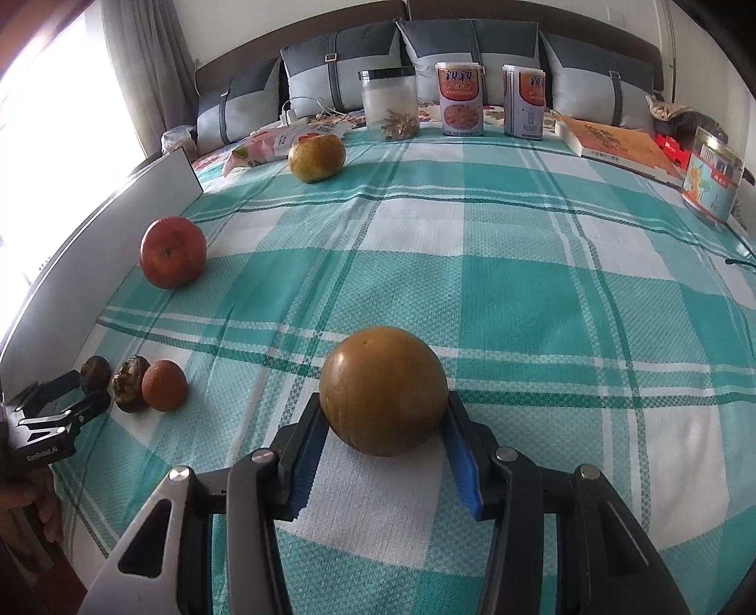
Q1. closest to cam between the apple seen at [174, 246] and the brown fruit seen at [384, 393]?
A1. The brown fruit is the nearer one.

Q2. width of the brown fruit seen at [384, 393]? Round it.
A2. Probably around 4 centimetres.

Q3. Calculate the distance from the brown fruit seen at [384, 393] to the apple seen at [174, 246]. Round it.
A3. Best guess: 22 centimetres.

